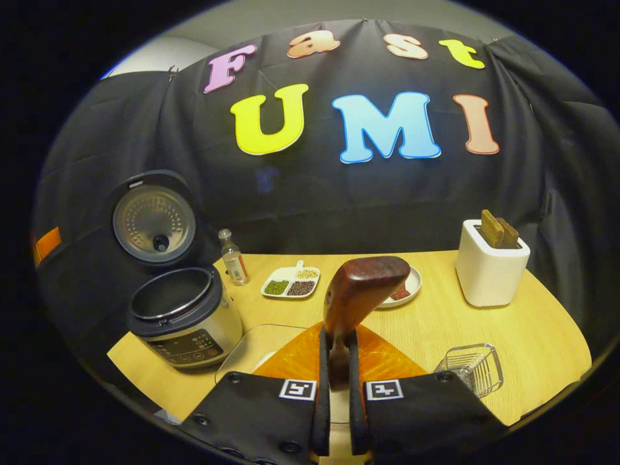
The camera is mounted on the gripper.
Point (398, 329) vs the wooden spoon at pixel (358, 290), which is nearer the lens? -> The wooden spoon at pixel (358, 290)
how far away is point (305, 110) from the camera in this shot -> Around 69.1 cm
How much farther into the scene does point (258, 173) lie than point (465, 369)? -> Around 61.9 cm
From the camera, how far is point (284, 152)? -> Around 76.2 cm
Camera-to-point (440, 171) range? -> Around 64.3 cm
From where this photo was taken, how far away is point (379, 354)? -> Around 8.7 cm
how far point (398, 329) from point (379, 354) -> Around 34.0 cm
